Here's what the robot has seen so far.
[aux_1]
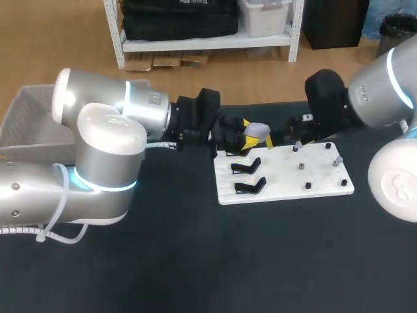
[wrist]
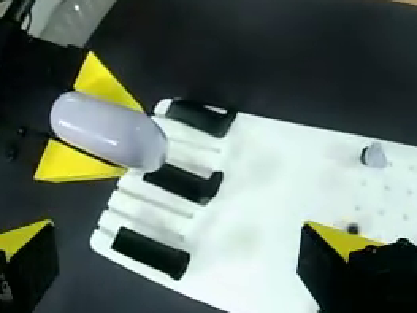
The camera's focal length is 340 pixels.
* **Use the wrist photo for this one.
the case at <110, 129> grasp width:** 0.02 meters
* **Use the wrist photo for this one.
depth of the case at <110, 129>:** 0.13 meters
